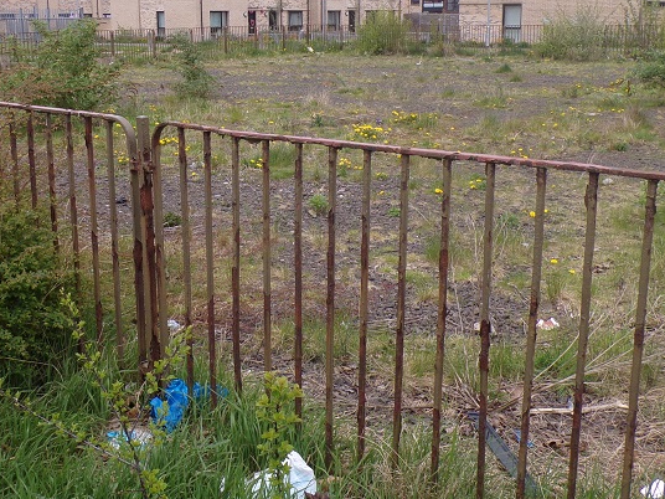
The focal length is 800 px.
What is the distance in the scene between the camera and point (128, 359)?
3.46 m

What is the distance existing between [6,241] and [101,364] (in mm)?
648

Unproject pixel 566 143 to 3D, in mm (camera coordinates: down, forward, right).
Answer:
(-1317, 9868, 2886)

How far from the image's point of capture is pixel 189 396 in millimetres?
3153

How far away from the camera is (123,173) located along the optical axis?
7.80 metres

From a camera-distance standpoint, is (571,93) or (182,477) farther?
(571,93)

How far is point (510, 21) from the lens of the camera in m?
40.6

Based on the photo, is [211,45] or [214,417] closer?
[214,417]

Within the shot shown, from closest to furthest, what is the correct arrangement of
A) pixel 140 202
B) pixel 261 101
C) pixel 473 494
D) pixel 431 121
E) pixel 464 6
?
pixel 473 494 < pixel 140 202 < pixel 431 121 < pixel 261 101 < pixel 464 6

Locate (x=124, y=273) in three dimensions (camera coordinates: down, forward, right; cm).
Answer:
(12, 416, -108)

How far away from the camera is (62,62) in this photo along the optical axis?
9946mm

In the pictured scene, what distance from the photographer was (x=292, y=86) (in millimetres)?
17750

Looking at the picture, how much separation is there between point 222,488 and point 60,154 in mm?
6229

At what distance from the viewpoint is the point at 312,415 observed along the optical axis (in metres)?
3.10

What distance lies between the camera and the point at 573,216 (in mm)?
6604

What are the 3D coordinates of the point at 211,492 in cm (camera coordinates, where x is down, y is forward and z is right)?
(77, 261, -39)

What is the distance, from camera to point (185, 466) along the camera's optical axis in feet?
8.89

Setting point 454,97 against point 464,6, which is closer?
point 454,97

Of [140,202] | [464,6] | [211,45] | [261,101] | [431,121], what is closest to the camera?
[140,202]

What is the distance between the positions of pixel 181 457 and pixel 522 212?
4565mm

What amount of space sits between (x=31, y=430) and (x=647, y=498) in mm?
2052

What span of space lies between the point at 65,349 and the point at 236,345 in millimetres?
817

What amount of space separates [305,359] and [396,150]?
151 cm
